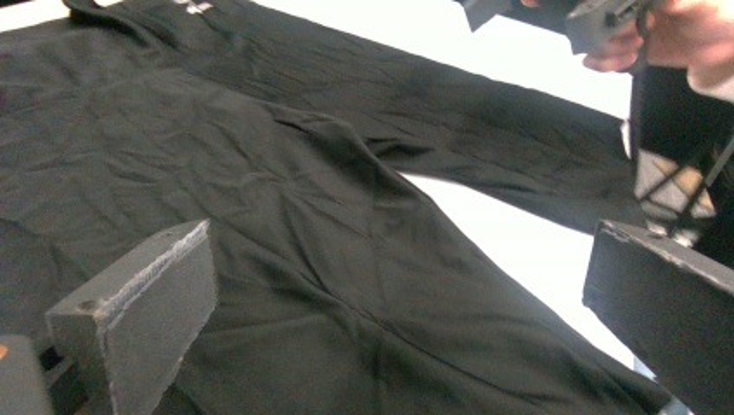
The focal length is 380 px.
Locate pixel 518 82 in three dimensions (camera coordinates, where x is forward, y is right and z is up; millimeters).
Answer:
(390, 158, 131)

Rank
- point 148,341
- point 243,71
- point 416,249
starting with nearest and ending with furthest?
point 148,341 < point 416,249 < point 243,71

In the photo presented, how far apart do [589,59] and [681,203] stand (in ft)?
3.385

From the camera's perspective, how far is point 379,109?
313 mm

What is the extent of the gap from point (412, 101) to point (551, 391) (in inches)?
9.56

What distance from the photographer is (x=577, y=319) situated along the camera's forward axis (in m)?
0.209

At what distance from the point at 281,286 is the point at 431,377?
86 millimetres

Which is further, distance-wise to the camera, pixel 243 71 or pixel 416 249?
pixel 243 71

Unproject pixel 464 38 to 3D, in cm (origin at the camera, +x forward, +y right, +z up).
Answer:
(44.2, 11.5, 20.0)

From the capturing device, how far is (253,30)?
36.9 centimetres

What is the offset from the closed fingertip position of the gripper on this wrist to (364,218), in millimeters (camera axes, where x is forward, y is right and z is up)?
(120, -11, 1)

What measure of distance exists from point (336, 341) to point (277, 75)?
0.780 feet

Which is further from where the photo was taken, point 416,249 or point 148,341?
point 416,249

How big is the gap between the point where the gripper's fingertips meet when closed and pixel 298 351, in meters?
0.094

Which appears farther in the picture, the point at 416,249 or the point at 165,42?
the point at 165,42

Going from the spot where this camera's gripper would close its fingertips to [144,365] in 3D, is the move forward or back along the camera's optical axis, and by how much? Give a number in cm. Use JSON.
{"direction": "back", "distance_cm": 5.2}

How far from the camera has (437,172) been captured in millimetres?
272

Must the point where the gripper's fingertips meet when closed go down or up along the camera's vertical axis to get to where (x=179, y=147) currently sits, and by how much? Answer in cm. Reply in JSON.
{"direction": "up", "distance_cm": 4.7}

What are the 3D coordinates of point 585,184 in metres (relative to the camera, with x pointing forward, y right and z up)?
(0.293, 0.171, 0.019)

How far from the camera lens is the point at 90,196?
0.212m

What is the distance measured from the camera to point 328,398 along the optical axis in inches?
6.39

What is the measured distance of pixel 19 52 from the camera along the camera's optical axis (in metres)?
0.292

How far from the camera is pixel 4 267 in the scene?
177 millimetres

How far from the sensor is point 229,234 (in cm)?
20.9

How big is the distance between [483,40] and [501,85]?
0.102 m

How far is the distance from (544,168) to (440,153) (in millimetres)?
86

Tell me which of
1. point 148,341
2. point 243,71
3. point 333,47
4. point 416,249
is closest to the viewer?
point 148,341
